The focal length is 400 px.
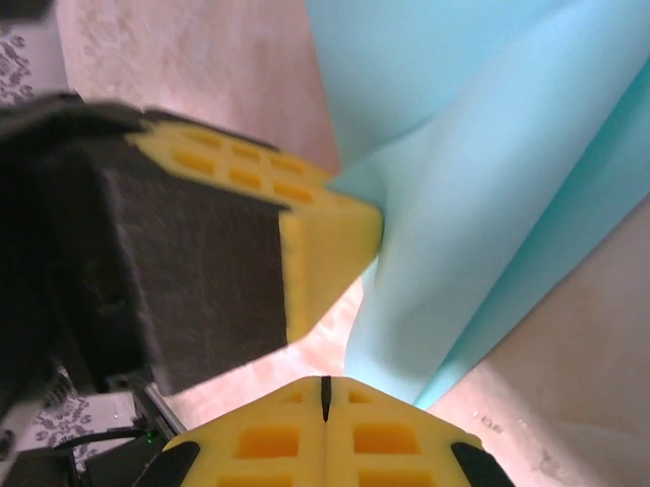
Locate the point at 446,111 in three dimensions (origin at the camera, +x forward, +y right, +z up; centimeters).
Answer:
(9.2, 2.8, 3.2)

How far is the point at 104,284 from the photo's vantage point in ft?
0.283

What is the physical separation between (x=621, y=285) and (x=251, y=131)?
0.453 ft

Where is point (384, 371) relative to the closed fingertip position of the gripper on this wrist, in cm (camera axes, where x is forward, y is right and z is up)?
(2.7, 1.7, -0.2)

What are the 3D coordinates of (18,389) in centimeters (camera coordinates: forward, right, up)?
(7.9, -6.1, -2.8)

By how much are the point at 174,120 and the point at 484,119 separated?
0.081 meters

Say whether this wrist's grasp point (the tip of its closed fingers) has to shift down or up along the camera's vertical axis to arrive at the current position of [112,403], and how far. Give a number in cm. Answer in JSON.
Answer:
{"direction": "down", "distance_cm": 21.0}

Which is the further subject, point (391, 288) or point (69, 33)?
point (69, 33)

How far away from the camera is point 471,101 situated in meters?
0.084

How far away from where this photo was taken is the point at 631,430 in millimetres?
75

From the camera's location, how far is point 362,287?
0.128 meters

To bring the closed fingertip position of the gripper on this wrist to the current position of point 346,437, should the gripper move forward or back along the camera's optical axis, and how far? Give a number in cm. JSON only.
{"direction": "back", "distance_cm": 2.8}

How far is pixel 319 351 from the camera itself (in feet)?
0.499

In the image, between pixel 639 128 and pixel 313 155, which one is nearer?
pixel 639 128

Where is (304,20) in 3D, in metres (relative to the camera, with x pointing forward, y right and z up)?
(0.129, -0.007, 0.074)

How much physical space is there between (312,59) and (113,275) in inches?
3.55

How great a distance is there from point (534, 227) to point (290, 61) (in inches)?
3.89

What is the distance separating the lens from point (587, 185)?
0.242 feet

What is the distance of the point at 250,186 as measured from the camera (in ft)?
0.296

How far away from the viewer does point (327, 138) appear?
12.9 centimetres

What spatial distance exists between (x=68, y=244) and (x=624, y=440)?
0.115m

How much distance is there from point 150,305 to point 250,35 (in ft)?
0.392

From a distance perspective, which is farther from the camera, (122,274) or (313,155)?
(313,155)

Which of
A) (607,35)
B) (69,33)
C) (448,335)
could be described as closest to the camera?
(607,35)

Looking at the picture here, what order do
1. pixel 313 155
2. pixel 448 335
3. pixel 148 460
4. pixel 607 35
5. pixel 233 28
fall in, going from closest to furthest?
pixel 607 35 < pixel 448 335 < pixel 313 155 < pixel 233 28 < pixel 148 460

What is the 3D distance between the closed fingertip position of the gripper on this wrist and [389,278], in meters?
0.036

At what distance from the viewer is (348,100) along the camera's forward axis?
0.119 m
